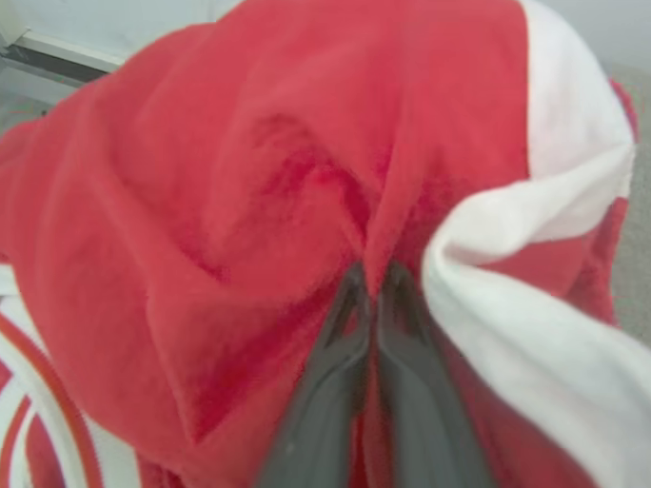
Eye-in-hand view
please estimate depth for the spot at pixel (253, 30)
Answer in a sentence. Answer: Looking through the camera, the spot at pixel (253, 30) is about 13.8 cm away.
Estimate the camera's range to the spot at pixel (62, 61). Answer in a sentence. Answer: The range from the camera to the spot at pixel (62, 61) is 66.4 cm.
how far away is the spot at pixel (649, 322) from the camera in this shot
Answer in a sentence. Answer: In camera coordinates, the spot at pixel (649, 322) has a depth of 17.1 cm.
